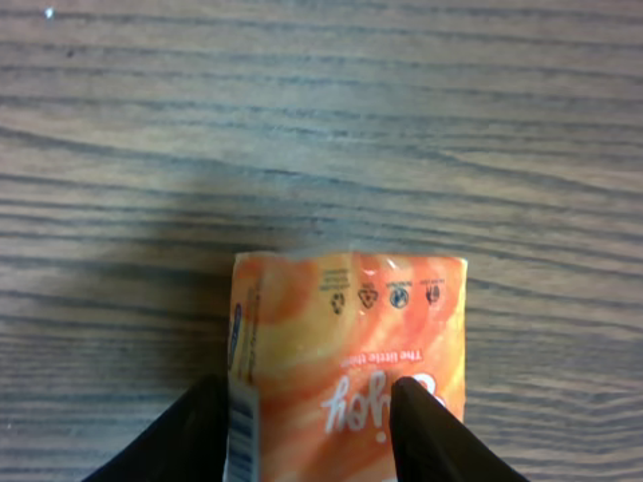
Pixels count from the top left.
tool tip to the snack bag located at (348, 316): 2.2 cm
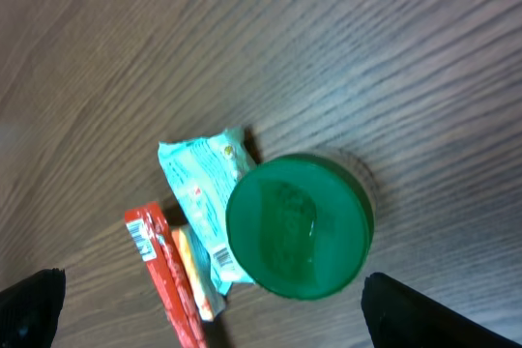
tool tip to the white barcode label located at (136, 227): 16.5 cm
